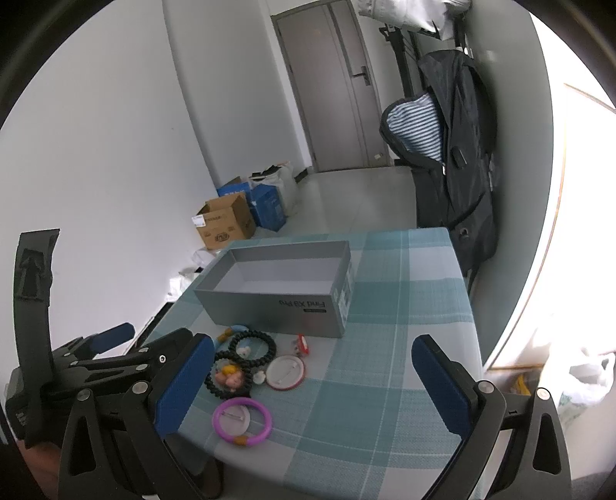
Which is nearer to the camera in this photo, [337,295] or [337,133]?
[337,295]

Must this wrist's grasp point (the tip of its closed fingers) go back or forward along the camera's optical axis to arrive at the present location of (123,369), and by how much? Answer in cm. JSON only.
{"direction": "back", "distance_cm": 3.9}

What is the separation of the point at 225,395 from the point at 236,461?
69mm

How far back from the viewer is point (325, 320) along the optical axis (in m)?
0.23

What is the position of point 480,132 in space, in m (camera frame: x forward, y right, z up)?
(0.280, 0.282, 0.228)

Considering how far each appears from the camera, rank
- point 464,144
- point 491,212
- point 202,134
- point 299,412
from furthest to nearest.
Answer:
1. point 202,134
2. point 491,212
3. point 464,144
4. point 299,412

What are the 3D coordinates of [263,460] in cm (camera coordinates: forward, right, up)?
(14.6, -4.2, -16.2)

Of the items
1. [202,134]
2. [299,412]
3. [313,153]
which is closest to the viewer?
[299,412]

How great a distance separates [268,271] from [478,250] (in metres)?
0.41

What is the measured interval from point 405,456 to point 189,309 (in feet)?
1.18

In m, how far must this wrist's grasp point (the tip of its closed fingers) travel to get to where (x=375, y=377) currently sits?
0.11

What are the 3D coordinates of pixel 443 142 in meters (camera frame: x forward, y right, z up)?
(0.336, 0.231, 0.222)

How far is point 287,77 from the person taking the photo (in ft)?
6.17

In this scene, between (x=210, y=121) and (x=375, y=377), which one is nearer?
(x=375, y=377)

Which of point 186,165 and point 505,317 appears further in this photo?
point 186,165

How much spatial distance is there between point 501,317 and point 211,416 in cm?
48.4

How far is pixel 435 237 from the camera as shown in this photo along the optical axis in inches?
13.58

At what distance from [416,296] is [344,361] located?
0.12 meters

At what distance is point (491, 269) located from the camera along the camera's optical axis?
41.5cm

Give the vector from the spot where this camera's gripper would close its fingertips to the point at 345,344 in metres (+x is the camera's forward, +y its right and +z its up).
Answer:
(0.107, 0.031, -0.043)

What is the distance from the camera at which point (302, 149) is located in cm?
239.4

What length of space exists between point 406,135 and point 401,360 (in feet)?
1.21

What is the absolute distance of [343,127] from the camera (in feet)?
7.04

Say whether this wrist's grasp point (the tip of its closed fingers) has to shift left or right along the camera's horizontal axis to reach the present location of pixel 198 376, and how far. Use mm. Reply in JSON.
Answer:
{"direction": "left", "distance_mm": 49}

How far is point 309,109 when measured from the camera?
2110 mm

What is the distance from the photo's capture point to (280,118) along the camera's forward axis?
1.97m

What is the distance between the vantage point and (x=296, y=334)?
0.856 ft
